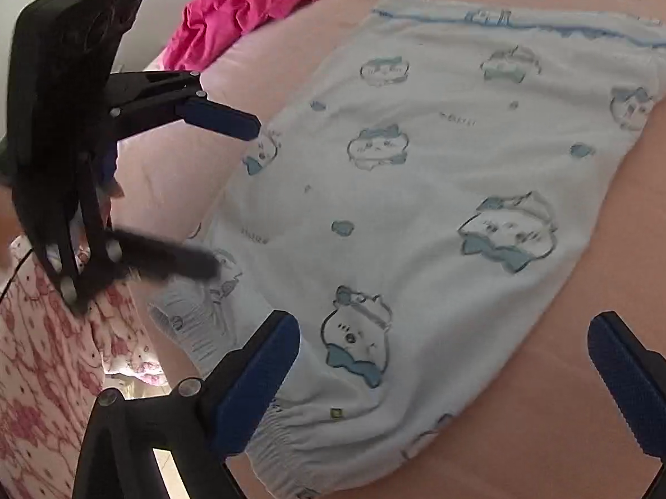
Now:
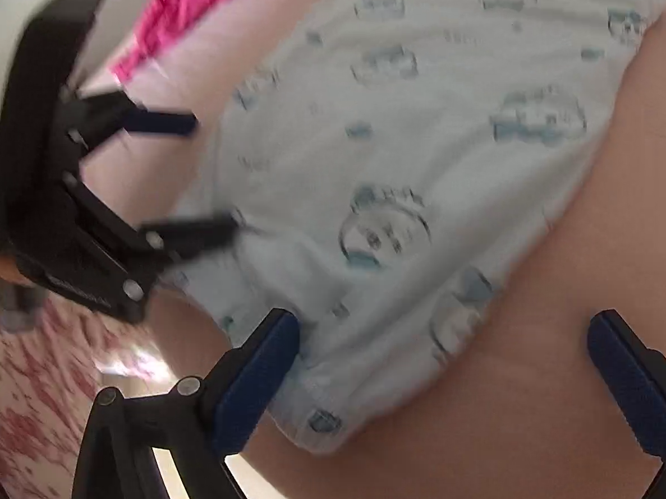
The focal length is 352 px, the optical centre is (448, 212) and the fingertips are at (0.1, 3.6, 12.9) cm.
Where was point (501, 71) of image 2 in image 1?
[486, 164]
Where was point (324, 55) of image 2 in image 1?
[325, 124]
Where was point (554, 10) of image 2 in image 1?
[555, 85]
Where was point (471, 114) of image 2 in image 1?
[446, 217]
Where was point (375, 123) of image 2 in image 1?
[357, 216]
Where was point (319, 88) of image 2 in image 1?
[315, 165]
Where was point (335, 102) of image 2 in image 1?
[326, 184]
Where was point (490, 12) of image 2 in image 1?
[490, 83]
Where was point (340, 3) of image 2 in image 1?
[348, 63]
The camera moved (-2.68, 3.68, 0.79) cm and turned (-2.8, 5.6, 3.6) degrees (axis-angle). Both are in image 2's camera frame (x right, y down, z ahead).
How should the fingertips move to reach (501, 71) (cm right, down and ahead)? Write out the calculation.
Match in image 1: (486, 164)
Lens distortion: too large to triangulate
Depth ≈ 15.4 cm
Right of the camera ≈ 2.5 cm
Down from the camera ≈ -6.6 cm
Offset = (right, down, depth) - fingertips = (2.5, -6.6, 15.4) - (0.1, 3.6, 12.9) = (2.4, -10.2, 2.5) cm
Would closing now pinch that exact spot? no
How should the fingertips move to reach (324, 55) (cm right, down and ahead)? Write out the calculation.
Match in image 1: (325, 124)
Lens distortion: too large to triangulate
Depth ≈ 18.5 cm
Right of the camera ≈ -7.4 cm
Down from the camera ≈ -9.4 cm
Offset = (right, down, depth) - fingertips = (-7.4, -9.4, 18.5) - (0.1, 3.6, 12.9) = (-7.5, -13.0, 5.6) cm
Would closing now pinch that exact spot? no
